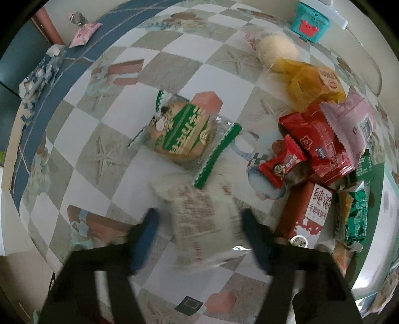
For this image, determine the depth of the checkered table located at (x=104, y=104).
=> 14.2 cm.
For this image, determine the depth of point (x=97, y=117).
=> 14.0 cm.
For this image, determine the depth of point (x=243, y=293).
=> 11.0 cm.
For this image, determine the depth of point (x=85, y=169).
=> 13.0 cm.
